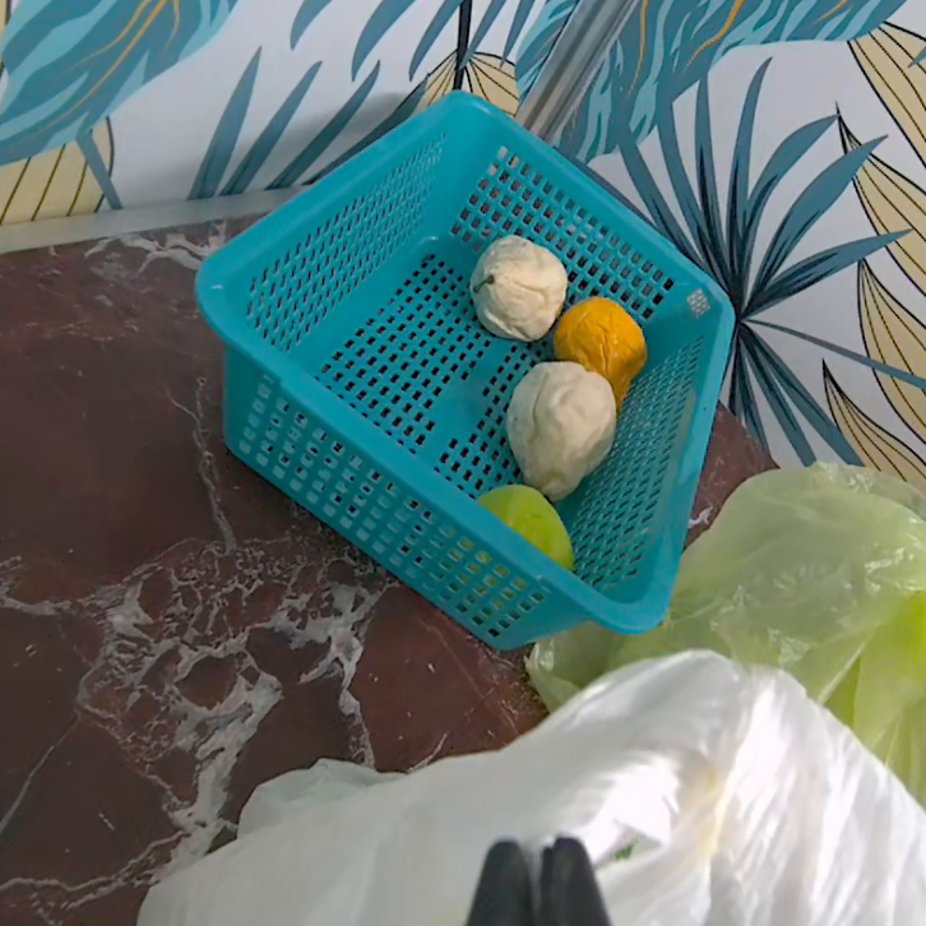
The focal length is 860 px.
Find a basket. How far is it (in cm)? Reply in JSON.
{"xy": [371, 382], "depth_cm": 55.2}
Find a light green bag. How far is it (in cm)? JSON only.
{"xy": [830, 584], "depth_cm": 40.7}
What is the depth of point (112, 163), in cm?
53.2
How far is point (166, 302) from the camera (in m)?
0.51
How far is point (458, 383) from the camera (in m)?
0.59
